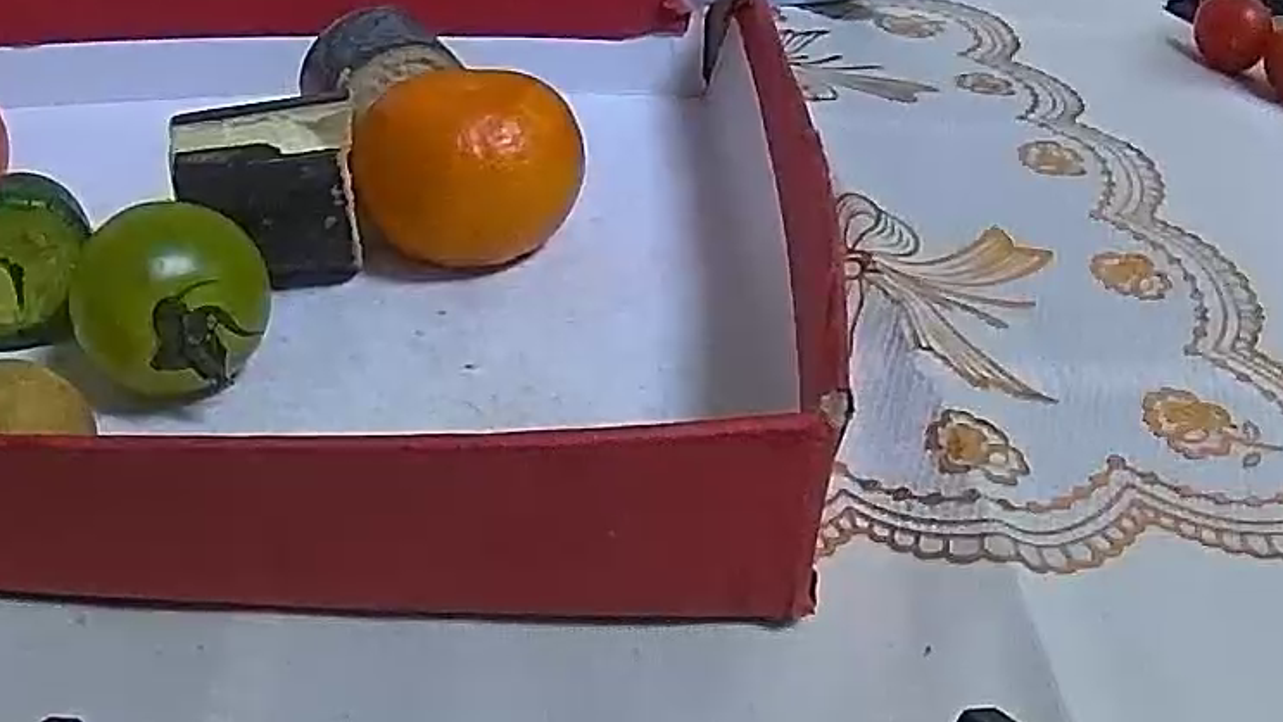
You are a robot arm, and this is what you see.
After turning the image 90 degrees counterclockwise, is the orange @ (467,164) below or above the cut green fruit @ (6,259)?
Above.
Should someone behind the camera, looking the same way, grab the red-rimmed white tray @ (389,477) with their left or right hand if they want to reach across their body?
Right.
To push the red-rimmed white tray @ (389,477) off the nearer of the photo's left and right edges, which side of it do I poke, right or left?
Right.
